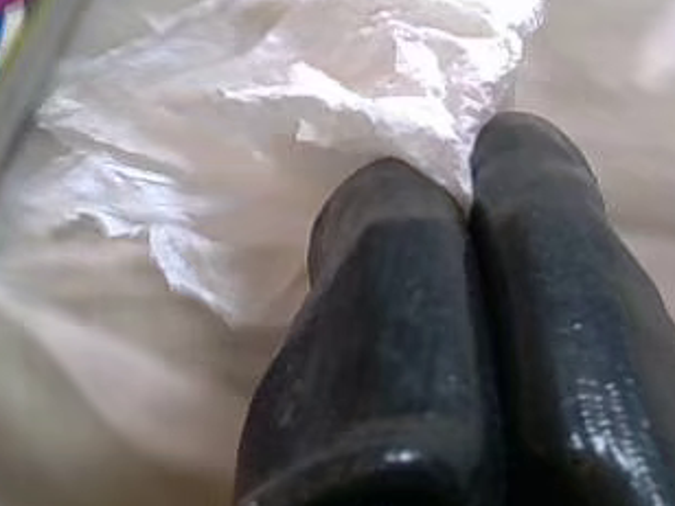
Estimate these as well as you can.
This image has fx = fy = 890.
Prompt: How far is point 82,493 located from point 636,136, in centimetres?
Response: My estimate is 13.1 centimetres.

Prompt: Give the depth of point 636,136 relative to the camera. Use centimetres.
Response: 17.4 centimetres or so.

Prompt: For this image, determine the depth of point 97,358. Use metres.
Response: Roughly 0.178 metres.

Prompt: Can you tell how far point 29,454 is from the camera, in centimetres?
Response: 18.0 centimetres or so.

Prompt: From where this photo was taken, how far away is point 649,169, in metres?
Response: About 0.171 metres from the camera.

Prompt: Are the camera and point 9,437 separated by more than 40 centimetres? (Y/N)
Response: N

